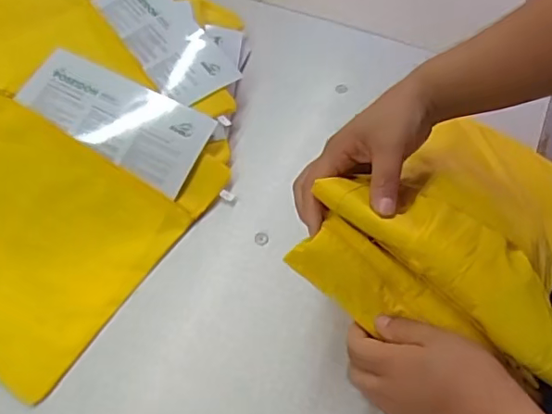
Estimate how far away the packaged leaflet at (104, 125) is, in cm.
58.9
